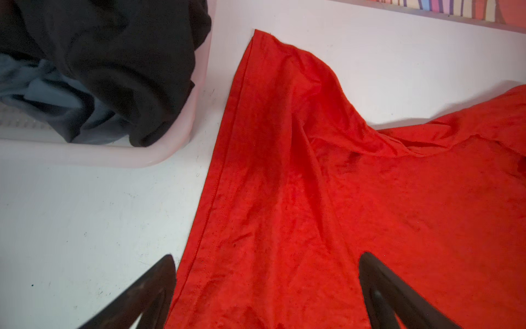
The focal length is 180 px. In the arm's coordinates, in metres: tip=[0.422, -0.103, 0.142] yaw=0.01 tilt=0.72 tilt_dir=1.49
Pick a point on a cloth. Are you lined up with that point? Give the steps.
Cloth: pixel (320, 190)
Where the gripper would land if it went straight down: (253, 236)
Offset right in the image ≈ 0.080 m
Offset up in the image ≈ 0.050 m
Image right, in the arm's axes = (cos(yaw), sin(yaw)) = (cos(0.01), sin(0.01)) = (1.000, 0.010)
Image up, in the arm's axes = (-sin(yaw), cos(yaw)) = (-0.010, 1.000)
Move = offset right × image right + offset up × image up = 0.080 × (1.000, 0.010) + 0.050 × (-0.010, 1.000) = (0.080, 0.051) m
New position = tip + move = (0.422, -0.103) + (0.080, 0.051) = (0.502, -0.052) m
Length of the move = √(0.080² + 0.051²) = 0.095 m
Lined up (within 0.02 m)? 0.095 ≥ 0.02, so no
